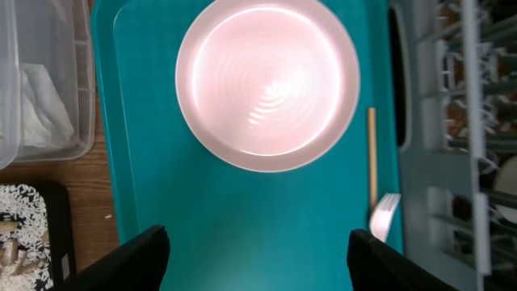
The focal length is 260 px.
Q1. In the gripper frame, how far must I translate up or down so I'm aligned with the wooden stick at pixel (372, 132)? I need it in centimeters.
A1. Move 4.3 centimeters down.

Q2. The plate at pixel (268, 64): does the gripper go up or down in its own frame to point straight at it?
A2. In the gripper's own frame, pointing straight at the plate at pixel (268, 64) requires the gripper to move up.

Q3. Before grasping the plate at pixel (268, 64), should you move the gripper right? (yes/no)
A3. yes

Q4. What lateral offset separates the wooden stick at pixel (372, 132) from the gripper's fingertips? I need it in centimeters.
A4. From here, 12.8 centimeters to the right.

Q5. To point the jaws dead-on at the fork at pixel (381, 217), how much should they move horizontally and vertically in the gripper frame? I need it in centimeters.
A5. To center the fork at pixel (381, 217) on the tool axis, the gripper moves 13.6 centimeters to the right and 12.6 centimeters down.

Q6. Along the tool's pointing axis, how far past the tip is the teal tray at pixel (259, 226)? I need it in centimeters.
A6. Estimated 15.3 centimeters.

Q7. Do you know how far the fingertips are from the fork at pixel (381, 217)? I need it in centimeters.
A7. 24.1 centimeters from the fingertips.

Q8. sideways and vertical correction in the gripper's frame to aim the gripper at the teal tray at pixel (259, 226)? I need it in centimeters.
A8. It's 0.1 centimeters to the right and 13.7 centimeters down.

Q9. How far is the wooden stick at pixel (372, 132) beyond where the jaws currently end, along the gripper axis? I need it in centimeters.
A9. 20.1 centimeters more.

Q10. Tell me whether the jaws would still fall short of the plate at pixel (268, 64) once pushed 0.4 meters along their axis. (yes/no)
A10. no

